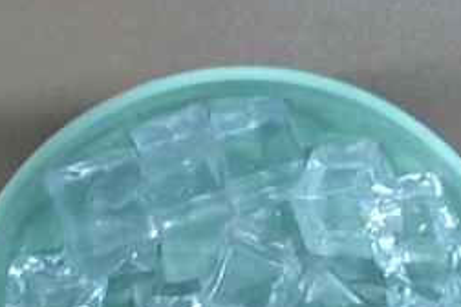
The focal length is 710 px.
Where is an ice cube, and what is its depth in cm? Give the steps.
Location: (328, 194)
Endpoints: (323, 254), (350, 144)
Size in the image = sqrt((350 - 323)^2 + (254 - 144)^2) = 113 px
True size ≈ 2.9 cm
Depth = focal length * true size / size in the image = 710 * 2.9 / 113 = 18.2 cm
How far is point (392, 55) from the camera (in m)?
0.213
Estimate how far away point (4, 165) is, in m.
0.212
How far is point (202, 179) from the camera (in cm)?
17.3
